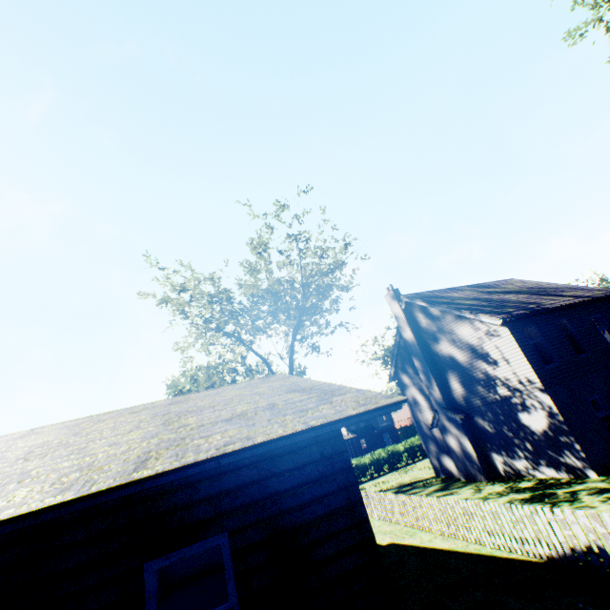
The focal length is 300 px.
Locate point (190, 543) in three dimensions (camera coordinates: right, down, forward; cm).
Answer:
(-153, 317, 405)

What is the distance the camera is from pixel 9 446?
6.30 metres

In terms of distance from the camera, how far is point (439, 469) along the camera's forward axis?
20109 millimetres

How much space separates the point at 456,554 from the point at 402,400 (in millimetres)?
8919

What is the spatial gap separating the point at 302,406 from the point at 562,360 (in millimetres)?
15561

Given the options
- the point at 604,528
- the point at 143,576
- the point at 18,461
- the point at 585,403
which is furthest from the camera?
the point at 585,403

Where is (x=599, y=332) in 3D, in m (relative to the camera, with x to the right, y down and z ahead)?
(15.65, 1.45, 16.23)

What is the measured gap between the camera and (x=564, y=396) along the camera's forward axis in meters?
13.5

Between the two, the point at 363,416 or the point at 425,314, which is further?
the point at 425,314

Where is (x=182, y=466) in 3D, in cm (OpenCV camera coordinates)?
(-134, 177, 334)

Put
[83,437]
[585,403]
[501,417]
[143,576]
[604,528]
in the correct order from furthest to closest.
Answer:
[501,417] → [585,403] → [604,528] → [83,437] → [143,576]

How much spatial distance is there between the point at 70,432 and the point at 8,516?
4621 mm

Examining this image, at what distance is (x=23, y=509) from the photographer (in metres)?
2.91

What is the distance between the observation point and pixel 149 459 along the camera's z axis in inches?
146

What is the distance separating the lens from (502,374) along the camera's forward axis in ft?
49.5

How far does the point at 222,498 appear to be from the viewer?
4.38 metres

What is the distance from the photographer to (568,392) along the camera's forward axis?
13672 millimetres

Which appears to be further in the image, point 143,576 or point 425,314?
point 425,314

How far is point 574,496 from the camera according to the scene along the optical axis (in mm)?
10805

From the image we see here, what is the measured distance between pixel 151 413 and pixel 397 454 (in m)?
28.6

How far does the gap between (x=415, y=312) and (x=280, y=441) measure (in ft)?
59.8

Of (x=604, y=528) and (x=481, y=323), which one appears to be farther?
(x=481, y=323)

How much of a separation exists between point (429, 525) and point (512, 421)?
682 cm
